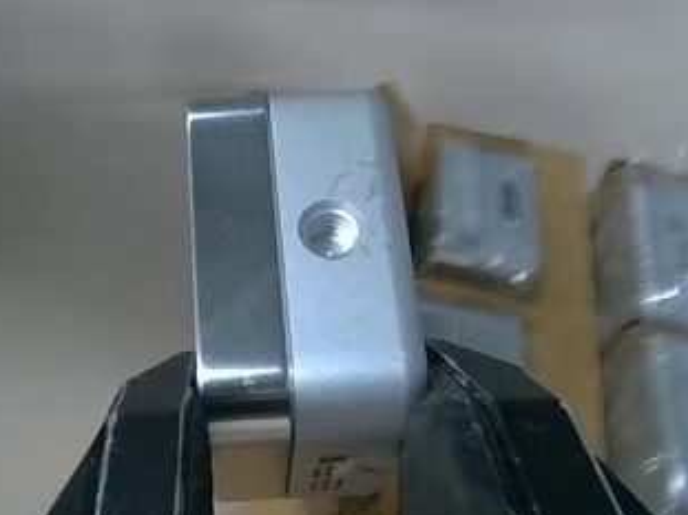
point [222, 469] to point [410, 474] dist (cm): 2
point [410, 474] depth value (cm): 9
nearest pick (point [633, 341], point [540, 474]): point [540, 474]
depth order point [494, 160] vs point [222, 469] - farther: point [494, 160]
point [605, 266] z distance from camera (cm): 21
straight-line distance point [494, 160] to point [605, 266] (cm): 4
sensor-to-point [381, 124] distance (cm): 10
